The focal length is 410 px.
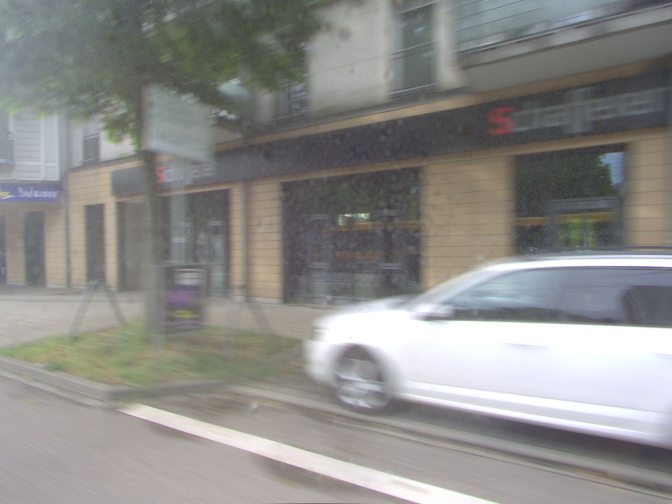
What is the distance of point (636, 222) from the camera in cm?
693

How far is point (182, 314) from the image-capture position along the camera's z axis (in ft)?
17.1

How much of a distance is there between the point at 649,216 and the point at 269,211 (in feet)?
25.1

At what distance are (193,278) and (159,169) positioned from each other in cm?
193

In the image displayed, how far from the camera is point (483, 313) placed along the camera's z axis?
340 cm

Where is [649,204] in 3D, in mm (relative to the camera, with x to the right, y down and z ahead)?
(4975, -722, 6825)

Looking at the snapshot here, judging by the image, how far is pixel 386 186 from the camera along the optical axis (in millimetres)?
14400

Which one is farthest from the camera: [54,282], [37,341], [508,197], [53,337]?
[54,282]

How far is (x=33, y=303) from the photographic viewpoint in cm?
1070

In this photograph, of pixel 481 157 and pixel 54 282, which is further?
pixel 54 282

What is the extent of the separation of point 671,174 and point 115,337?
8.89m

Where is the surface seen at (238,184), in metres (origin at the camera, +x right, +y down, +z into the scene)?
(-2.63, -1.74, 11.01)

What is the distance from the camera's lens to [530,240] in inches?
759

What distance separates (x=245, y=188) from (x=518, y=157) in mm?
6448

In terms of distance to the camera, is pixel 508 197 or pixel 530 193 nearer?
pixel 508 197

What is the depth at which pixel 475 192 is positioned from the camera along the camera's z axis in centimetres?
808

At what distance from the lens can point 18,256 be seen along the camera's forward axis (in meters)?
17.1

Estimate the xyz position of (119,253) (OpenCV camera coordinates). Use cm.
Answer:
(-739, 5, 1373)

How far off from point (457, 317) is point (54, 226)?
17.2 m

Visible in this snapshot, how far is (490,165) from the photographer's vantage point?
7.95 meters

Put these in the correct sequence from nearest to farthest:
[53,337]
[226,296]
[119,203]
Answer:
[53,337] → [226,296] → [119,203]

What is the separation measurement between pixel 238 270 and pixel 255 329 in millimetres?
4270
